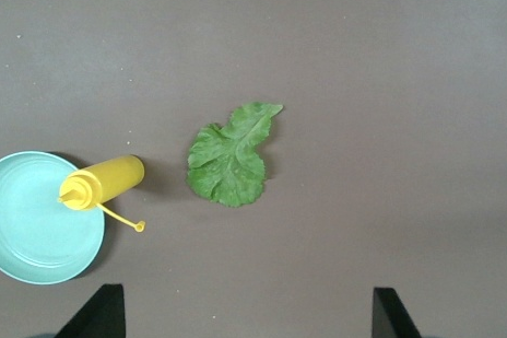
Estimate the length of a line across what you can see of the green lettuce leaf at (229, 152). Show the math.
Real size ~ 14.0 cm
Opposite edges: (218, 202), (241, 107)
Size in the image = sqrt((241 - 218)**2 + (202 - 107)**2) = 98 px
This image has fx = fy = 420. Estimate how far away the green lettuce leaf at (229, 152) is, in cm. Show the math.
Distance = focal length * real size / size in the image = 420 * 14.0 / 98 = 60.0 cm
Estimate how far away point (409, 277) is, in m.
0.611
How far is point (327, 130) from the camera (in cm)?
59.4
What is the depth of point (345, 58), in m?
0.581
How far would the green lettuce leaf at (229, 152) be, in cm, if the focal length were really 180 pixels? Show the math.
Distance = focal length * real size / size in the image = 180 * 14.0 / 98 = 25.7 cm
